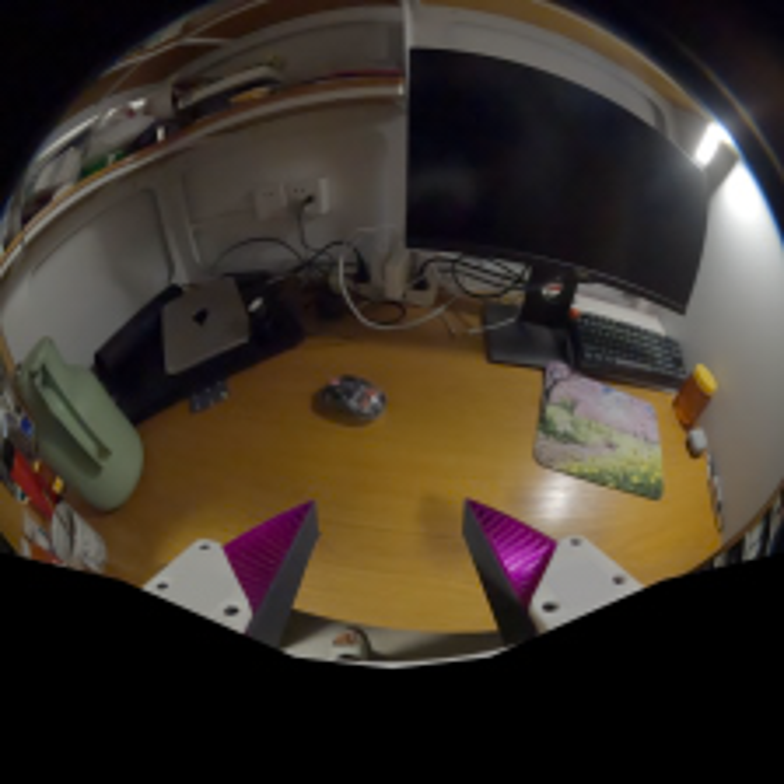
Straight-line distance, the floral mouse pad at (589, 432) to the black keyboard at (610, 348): 0.185 metres.
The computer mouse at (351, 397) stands 0.033 metres high.
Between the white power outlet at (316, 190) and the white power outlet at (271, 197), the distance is 0.113 metres.
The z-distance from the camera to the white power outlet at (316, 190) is 0.538 metres.
